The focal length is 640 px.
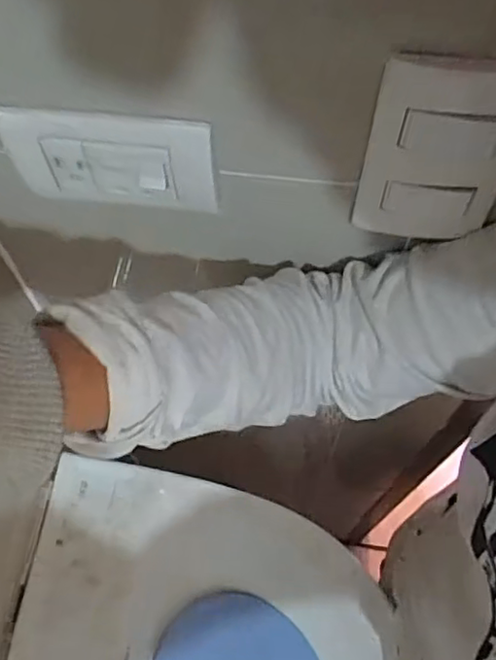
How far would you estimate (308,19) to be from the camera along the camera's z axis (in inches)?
10.40

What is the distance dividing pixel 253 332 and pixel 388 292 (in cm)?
8.4

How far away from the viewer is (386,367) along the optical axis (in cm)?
36.2

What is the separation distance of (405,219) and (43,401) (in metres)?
0.216

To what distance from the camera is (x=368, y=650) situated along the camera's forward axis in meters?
0.599

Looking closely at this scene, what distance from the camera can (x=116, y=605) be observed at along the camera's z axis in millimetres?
570

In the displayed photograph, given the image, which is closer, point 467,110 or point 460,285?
point 467,110

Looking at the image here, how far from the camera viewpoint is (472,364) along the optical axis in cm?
34.2

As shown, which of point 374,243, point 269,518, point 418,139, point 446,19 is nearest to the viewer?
point 446,19

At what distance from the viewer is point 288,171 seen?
13.60 inches

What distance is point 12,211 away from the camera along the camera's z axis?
1.360ft

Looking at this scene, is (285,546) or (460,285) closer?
(460,285)

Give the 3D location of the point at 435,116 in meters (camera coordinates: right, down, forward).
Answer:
(0.081, -0.092, 0.284)

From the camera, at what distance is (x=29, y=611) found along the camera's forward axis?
21.95 inches

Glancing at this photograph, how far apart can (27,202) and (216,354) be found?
174 millimetres

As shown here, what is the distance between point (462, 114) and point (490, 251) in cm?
8.2

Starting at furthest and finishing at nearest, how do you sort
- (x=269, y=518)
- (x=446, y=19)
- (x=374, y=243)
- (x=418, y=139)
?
(x=269, y=518), (x=374, y=243), (x=418, y=139), (x=446, y=19)

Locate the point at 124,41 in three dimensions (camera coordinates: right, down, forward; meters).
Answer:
(-0.055, -0.127, 0.286)

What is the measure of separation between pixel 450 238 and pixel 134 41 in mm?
194

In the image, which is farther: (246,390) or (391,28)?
(246,390)

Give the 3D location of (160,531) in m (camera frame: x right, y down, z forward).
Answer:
(-0.083, 0.193, 0.606)

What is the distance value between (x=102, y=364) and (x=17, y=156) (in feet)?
0.508

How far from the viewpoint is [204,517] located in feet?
2.012
